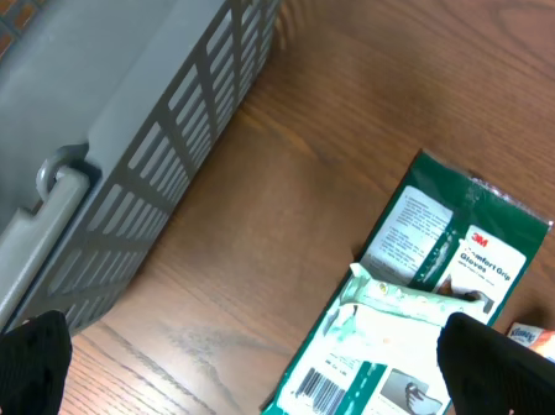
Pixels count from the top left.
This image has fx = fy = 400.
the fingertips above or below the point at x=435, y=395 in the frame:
above
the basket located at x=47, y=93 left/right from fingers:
209 millimeters to the left
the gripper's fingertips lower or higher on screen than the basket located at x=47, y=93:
lower
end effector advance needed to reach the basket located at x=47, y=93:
342 millimeters
